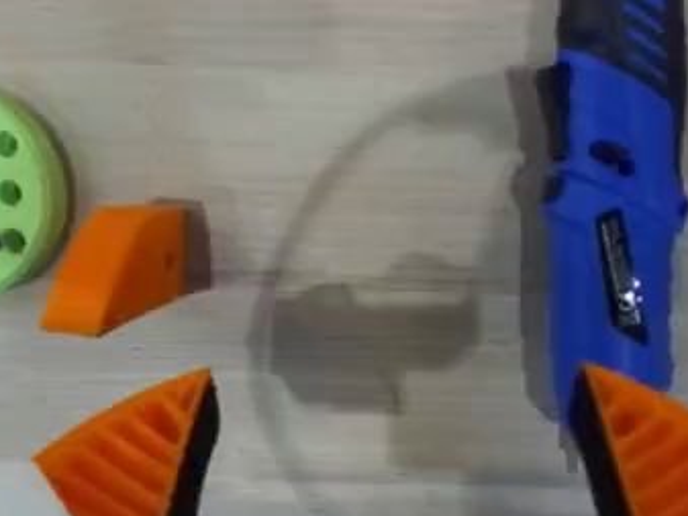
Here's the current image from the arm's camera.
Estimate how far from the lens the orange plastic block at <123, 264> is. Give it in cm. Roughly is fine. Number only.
26
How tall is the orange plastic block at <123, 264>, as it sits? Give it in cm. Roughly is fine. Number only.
9
